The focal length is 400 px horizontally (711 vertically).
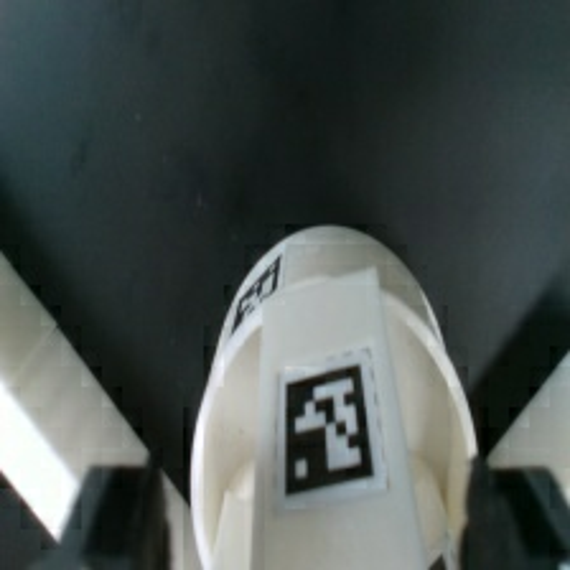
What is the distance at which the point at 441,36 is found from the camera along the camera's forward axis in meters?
0.14

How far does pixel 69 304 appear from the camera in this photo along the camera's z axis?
16.8cm

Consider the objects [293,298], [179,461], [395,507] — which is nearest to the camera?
[395,507]

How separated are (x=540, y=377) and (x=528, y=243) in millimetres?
33

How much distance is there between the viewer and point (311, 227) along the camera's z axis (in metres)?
0.15

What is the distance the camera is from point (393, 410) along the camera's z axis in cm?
9.6

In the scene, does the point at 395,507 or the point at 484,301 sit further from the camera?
the point at 484,301

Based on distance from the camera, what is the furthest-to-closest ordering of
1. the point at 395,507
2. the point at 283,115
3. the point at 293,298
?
the point at 283,115 → the point at 293,298 → the point at 395,507

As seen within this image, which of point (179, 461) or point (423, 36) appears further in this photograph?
point (179, 461)

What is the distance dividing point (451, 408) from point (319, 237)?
2.26 inches

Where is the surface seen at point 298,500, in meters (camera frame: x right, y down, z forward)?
(0.002, 0.028, 0.090)

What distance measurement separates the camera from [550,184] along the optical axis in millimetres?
144

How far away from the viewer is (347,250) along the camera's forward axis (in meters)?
0.14

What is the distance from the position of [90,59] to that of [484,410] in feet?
0.56

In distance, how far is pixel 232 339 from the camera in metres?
0.13

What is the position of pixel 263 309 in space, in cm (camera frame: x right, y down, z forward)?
(-0.8, 0.5, 12.5)

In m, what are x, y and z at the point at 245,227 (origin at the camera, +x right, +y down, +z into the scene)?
(-0.017, -0.012, 0.156)

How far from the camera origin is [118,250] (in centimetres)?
16.1

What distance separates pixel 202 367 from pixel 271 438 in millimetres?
77

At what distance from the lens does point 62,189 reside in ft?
0.52

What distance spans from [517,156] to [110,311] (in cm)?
16.0

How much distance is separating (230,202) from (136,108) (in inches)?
1.55

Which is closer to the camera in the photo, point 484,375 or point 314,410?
point 314,410
